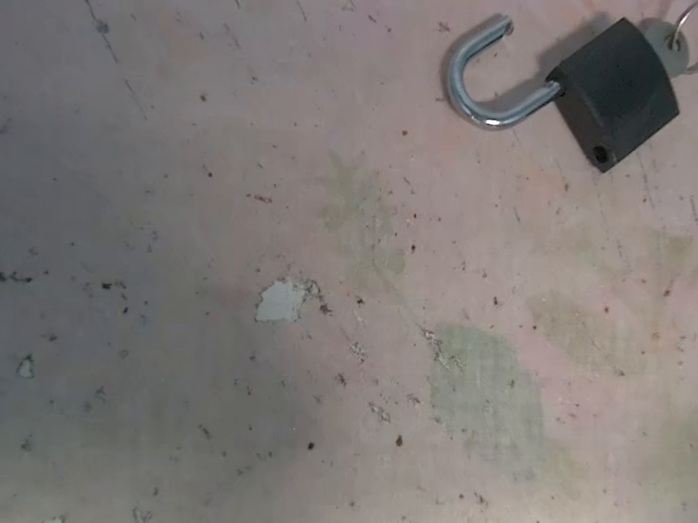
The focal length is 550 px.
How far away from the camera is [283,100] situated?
156 millimetres

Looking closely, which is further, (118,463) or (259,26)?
(259,26)

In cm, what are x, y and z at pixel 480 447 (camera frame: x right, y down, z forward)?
(3.8, 5.2, 15.0)

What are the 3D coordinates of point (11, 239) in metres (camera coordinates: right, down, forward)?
(-0.078, -0.003, 0.140)

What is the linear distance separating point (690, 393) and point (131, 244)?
172 mm

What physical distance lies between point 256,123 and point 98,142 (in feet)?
0.124

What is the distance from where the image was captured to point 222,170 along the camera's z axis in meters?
0.151

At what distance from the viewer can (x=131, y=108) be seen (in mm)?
150

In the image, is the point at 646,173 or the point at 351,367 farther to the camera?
the point at 646,173

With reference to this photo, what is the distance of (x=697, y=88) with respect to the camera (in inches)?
7.12

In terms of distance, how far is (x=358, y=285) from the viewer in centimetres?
15.2

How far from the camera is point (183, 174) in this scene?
14.9 centimetres

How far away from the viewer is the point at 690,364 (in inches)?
6.52

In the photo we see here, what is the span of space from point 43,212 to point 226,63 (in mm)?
56

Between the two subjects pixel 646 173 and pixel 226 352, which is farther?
pixel 646 173

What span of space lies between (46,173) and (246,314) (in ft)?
0.180

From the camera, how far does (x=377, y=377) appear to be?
14.9 cm

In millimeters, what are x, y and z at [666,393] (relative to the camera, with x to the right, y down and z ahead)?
(103, 40, 163)

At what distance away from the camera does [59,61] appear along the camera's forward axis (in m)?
0.149

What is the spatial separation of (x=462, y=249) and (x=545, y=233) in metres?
0.028

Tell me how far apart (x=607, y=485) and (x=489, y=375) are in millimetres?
52
